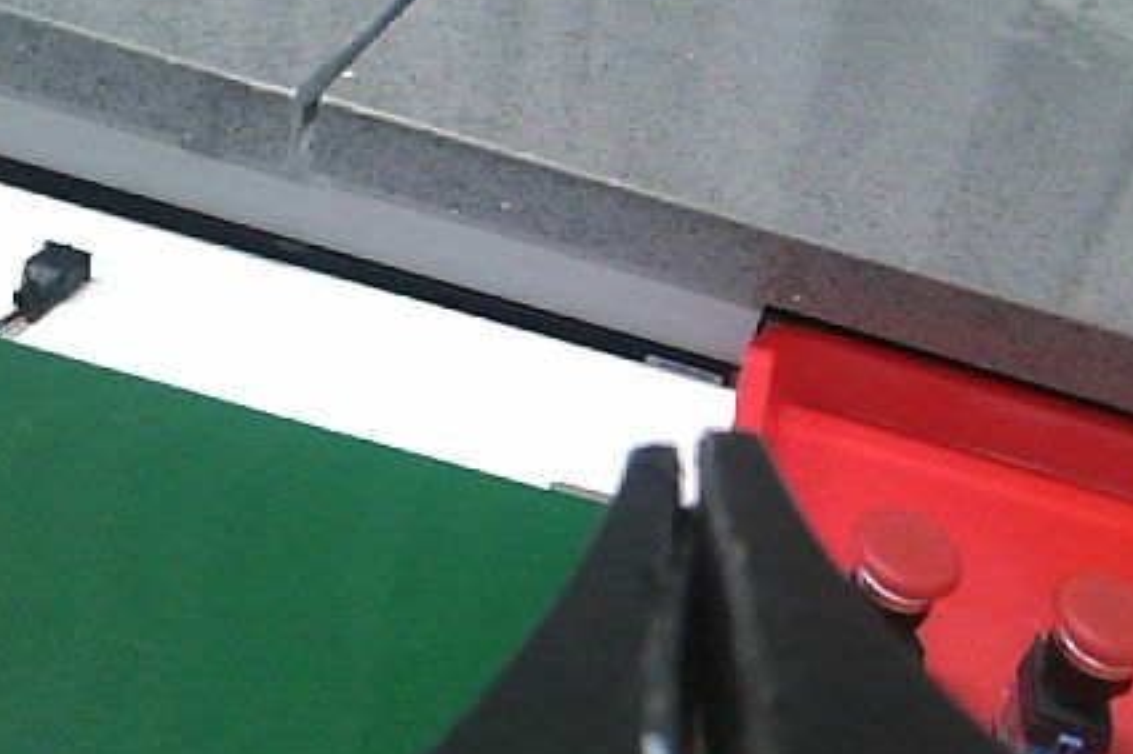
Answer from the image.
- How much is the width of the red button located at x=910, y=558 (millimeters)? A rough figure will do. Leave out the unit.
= 35
